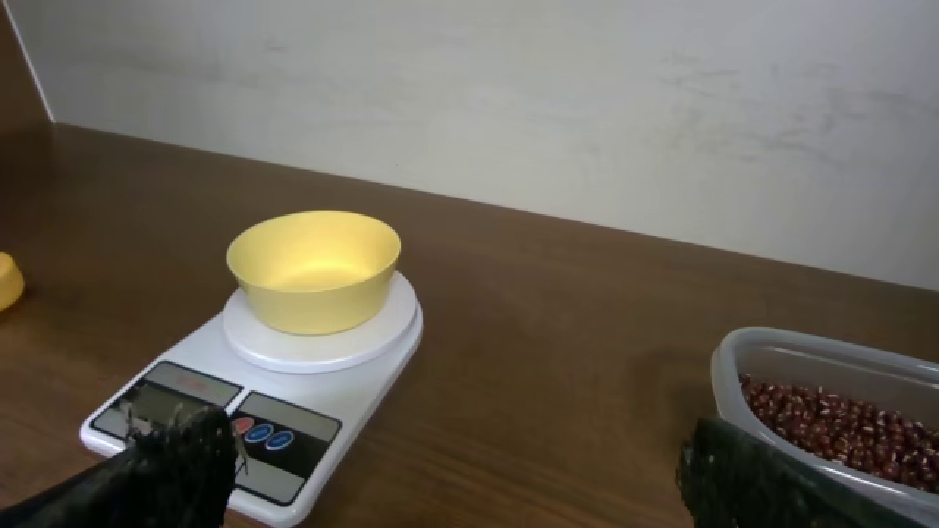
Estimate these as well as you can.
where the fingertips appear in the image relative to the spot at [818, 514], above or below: Above
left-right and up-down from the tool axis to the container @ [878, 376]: 25.0 centimeters right and 11.0 centimeters down
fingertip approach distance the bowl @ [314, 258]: 28.7 centimeters
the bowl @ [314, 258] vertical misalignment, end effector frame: 8.9 centimeters down
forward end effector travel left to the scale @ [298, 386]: 17.3 centimeters
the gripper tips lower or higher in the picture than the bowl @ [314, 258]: Lower
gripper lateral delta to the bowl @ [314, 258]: 12.7 centimeters left
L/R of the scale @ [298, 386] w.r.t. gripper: Left
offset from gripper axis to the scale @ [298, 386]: 10.9 centimeters left and 12.9 centimeters down
